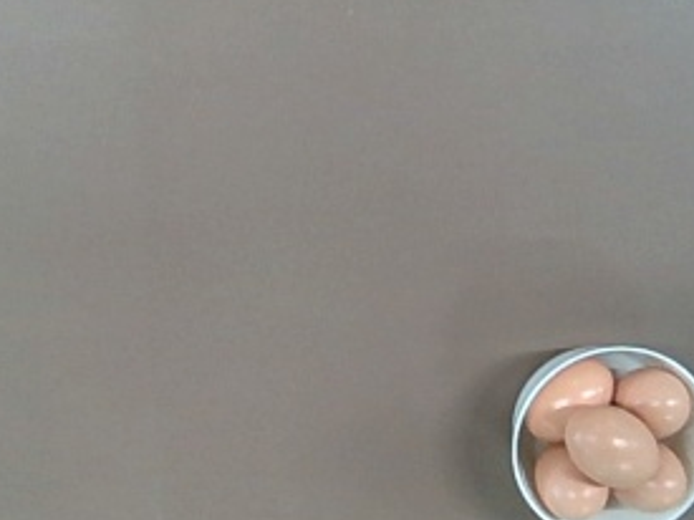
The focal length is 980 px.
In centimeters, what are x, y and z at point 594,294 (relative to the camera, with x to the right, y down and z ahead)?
(14.8, 2.0, 60.1)

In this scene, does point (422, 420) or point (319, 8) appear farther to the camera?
point (422, 420)

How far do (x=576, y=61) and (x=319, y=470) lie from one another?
11.42 inches

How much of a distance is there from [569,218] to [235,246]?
0.20 m

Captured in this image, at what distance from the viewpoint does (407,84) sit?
0.57 metres

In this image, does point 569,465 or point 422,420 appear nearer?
point 569,465

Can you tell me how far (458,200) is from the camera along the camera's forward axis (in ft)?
1.92

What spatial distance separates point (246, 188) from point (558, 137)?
0.612 feet

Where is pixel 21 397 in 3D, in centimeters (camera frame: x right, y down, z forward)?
(-20.0, 8.4, 58.6)

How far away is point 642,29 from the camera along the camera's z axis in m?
0.58

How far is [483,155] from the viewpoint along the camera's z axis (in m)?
0.58

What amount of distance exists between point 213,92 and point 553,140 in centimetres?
20.2

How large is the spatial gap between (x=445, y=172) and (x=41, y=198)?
0.24 metres

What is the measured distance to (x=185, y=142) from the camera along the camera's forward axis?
568 mm

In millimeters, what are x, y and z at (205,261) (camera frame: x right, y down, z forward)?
(-85, 1, 581)

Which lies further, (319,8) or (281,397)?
(281,397)

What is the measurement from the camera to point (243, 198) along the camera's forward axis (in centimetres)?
57.6

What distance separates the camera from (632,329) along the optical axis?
0.61 metres

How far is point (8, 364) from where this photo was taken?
582mm

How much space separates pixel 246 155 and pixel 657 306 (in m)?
0.27

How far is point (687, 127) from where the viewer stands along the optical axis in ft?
1.93
